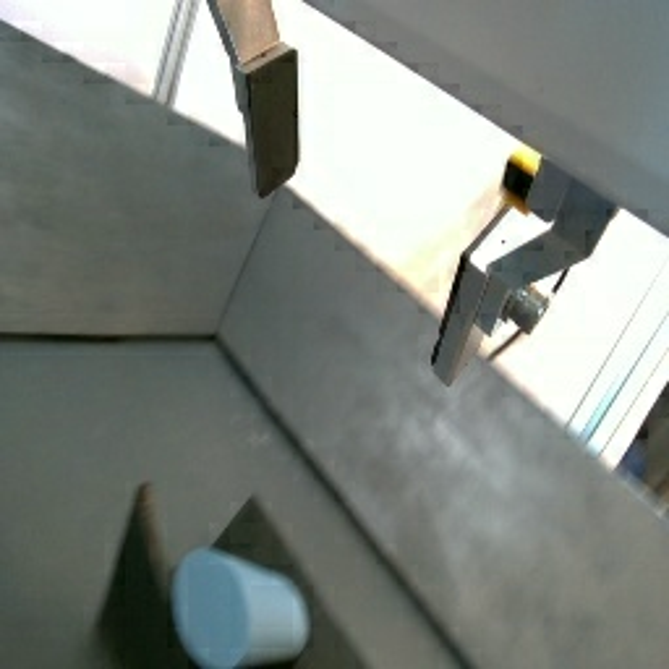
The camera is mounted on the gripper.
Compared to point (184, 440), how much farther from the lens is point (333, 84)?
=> Approximately 31.7 cm
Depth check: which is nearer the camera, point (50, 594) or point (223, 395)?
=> Point (50, 594)
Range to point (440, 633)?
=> Approximately 34.9 cm
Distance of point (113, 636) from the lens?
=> Approximately 21.9 cm
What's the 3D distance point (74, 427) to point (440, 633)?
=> Approximately 32.5 cm
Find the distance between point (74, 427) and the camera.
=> Approximately 30.9 cm
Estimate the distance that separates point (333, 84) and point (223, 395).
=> Approximately 45.1 cm
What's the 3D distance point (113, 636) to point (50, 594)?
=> Approximately 4.0 cm
